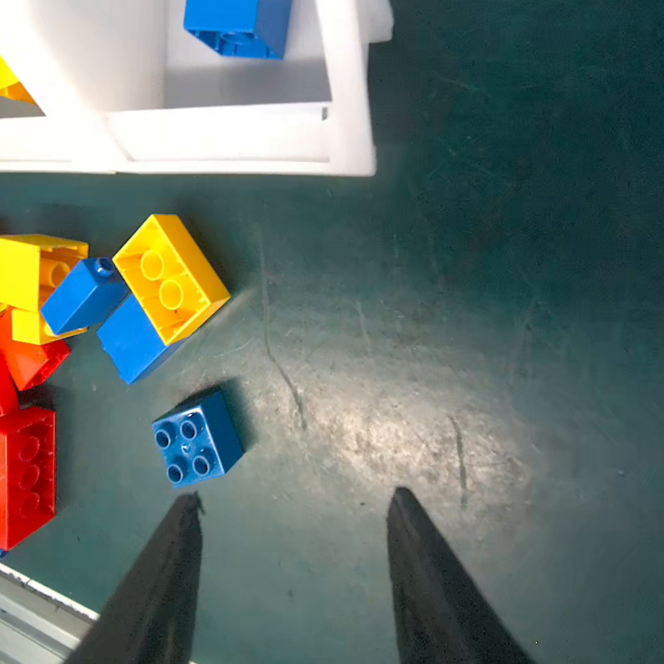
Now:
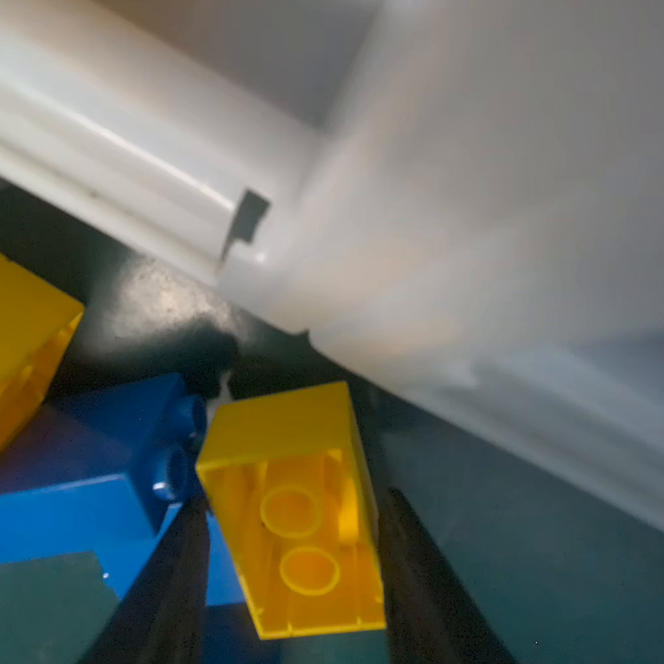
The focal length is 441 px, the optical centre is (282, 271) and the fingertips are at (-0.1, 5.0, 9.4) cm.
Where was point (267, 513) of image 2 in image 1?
[144, 270]
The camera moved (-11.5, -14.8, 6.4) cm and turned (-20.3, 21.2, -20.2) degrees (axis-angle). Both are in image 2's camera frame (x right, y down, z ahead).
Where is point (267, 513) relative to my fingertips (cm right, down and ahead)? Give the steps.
Same point in image 1: (144, 270)
Lens distortion: small
Corrected for the turn = (144, 270) rotated by (20.3, -21.2, 20.2) degrees = (-49, -13)
Shift in y = -13 - 513 = -526 px
Pixels from centre = -13 - 271 = -284 px
Depth = (focal length · move down - pixels from centre · move ahead) / shift = (441 · (-14.8) - (-284) · 6.4) / (-526) = (-6526.8 - (-1817.6)) / (-526) = -4709.2 / (-526) = 9.0 cm
Right of the camera ≈ -0.3 cm
Down from the camera ≈ 4.6 cm
From the fingertips = (right, down, depth) - fingertips = (-0.3, 4.6, 9.0) - (-0.1, 5.0, 9.4) = (-0.2, -0.4, -0.4) cm
Between the fingers? yes
